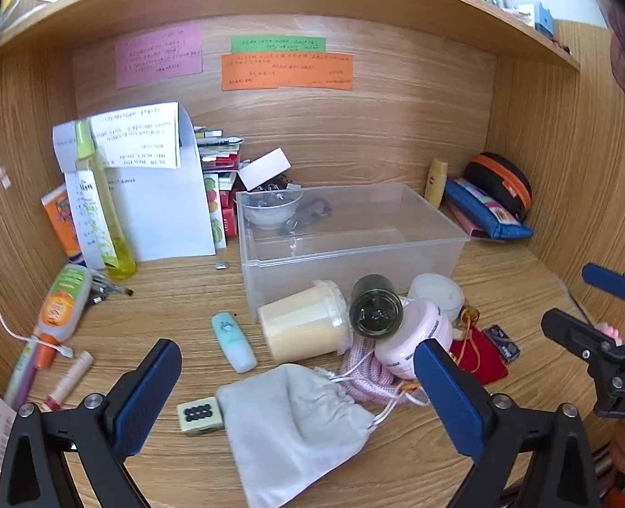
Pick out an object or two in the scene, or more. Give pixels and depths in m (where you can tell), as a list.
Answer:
- table (160, 323): 0.266 m
- clear bin (388, 250)
- grey pouch (297, 428): 0.157 m
- cream jar (302, 325): 0.213 m

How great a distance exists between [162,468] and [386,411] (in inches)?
7.12

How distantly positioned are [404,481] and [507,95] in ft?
2.057

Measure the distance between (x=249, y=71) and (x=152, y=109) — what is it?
20.5cm

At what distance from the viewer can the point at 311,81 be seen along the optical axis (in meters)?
0.386

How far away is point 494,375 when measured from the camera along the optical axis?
0.216m

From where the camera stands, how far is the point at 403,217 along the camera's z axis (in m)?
0.426

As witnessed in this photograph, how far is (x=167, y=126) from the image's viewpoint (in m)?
0.228

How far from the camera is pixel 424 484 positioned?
14.4cm

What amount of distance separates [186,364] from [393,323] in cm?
18.8

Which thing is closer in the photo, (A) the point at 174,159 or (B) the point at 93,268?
(A) the point at 174,159

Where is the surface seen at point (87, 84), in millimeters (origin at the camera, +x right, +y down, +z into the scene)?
(-359, -282, 281)

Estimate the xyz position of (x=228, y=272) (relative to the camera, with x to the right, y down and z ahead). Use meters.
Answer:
(-0.106, 0.023, 0.343)

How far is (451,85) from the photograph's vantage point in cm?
41.9

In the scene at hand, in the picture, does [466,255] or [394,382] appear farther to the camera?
[466,255]

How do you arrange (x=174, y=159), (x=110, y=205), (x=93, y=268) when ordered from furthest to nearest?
(x=93, y=268), (x=110, y=205), (x=174, y=159)

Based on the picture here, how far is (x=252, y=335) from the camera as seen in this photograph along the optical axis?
265 mm

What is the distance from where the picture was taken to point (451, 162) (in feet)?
1.688
